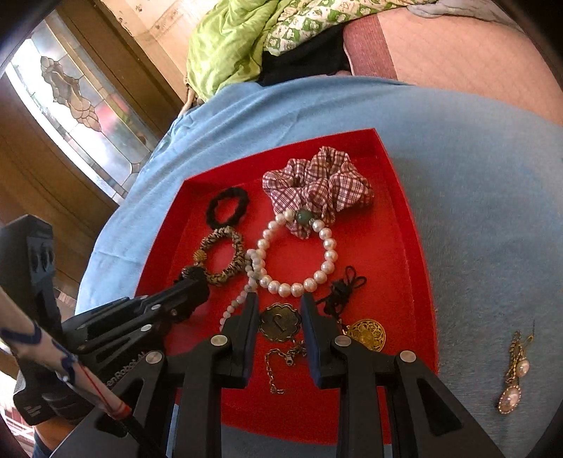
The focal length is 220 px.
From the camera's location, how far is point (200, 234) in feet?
0.75

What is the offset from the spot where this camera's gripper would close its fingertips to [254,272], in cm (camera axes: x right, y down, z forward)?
(-1.9, -1.3, 3.4)

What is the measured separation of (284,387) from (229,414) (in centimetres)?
4.8

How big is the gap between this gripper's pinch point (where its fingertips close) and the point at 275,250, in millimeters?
59

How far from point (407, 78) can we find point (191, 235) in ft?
1.61

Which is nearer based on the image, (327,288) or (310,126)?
(327,288)

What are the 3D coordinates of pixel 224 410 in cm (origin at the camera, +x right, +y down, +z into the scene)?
(-3.9, 12.1, 11.8)

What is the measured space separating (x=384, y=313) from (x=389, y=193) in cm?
10.2

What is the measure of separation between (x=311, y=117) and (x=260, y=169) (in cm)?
15.2

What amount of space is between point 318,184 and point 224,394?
0.17 metres

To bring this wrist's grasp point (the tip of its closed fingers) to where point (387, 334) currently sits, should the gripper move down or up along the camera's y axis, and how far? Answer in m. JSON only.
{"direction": "down", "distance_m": 0.020}

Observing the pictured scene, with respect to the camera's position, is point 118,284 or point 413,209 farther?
point 118,284

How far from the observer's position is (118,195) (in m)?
0.73

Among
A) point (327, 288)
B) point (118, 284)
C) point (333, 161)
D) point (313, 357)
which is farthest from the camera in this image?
point (118, 284)

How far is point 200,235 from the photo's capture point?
0.752 feet

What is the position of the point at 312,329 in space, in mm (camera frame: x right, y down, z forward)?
(15, 38, 88)

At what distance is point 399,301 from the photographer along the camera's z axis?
11.9 centimetres

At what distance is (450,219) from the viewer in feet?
0.43

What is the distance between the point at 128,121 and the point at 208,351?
1058mm

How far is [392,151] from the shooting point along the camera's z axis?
0.632 feet

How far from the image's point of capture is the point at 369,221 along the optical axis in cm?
15.9

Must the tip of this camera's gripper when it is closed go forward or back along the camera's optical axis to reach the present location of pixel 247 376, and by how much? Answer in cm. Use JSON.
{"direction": "back", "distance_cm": 6.0}

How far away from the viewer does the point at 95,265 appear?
1.102ft

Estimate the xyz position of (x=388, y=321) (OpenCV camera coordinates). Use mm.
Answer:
(69, 49, 116)

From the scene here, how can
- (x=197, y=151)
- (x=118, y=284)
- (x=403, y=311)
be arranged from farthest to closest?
(x=197, y=151) → (x=118, y=284) → (x=403, y=311)

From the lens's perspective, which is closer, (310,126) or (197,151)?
(310,126)

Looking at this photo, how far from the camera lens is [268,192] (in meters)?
0.19
